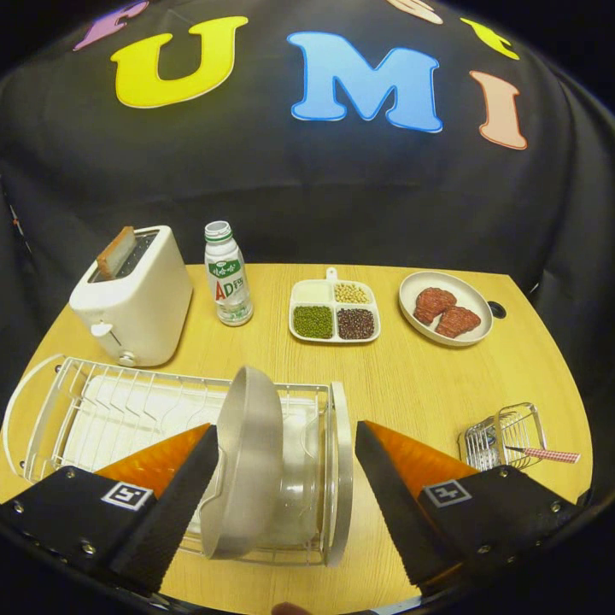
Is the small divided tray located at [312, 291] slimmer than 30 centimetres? Yes
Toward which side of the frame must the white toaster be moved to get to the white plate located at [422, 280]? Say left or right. Right
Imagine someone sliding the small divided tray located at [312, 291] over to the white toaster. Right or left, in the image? Left
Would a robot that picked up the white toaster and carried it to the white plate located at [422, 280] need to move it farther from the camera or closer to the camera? Farther
